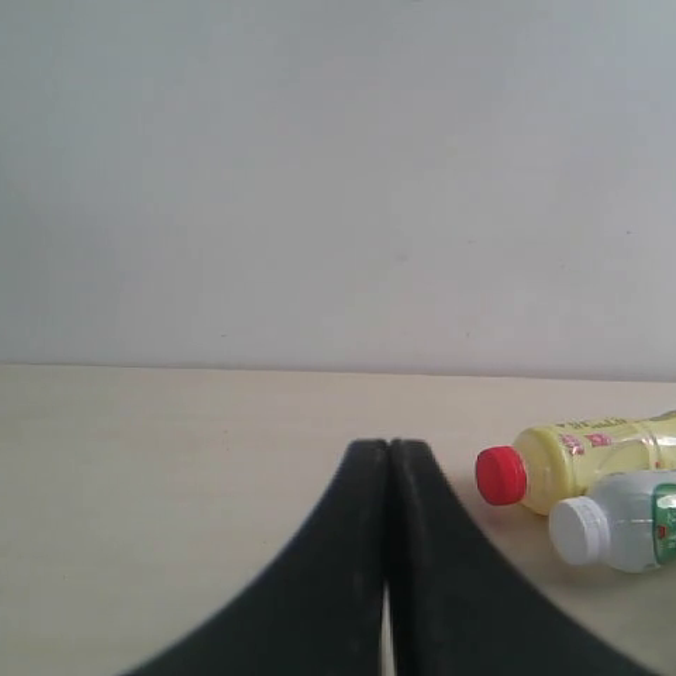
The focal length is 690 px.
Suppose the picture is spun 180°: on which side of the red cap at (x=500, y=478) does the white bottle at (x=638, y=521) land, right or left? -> left
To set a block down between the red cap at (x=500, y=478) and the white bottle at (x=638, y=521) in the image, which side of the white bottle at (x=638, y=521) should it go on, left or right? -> left
